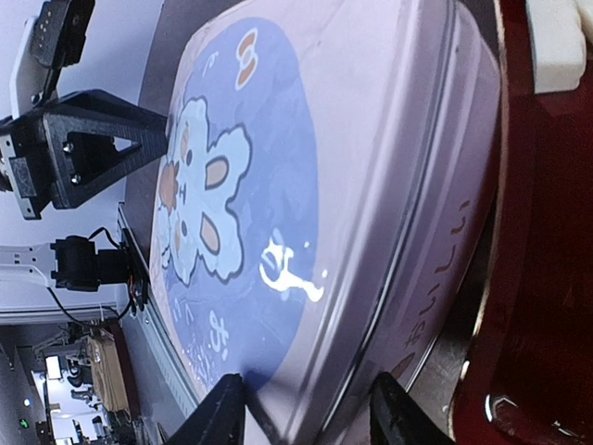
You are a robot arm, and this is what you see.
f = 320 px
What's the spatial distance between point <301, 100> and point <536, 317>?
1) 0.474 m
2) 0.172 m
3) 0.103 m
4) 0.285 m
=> 3
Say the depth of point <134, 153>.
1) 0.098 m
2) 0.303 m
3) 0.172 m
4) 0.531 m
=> 3
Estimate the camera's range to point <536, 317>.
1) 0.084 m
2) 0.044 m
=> 1
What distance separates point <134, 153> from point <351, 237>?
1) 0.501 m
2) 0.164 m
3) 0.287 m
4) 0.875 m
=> 2
